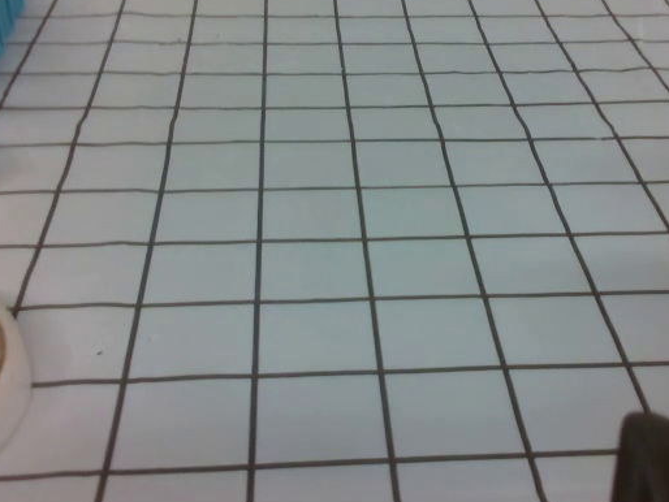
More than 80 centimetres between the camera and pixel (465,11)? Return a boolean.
false
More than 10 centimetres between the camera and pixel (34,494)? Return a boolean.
true
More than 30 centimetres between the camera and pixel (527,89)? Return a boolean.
true
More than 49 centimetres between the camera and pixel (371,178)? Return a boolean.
false
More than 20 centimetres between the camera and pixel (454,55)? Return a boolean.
true
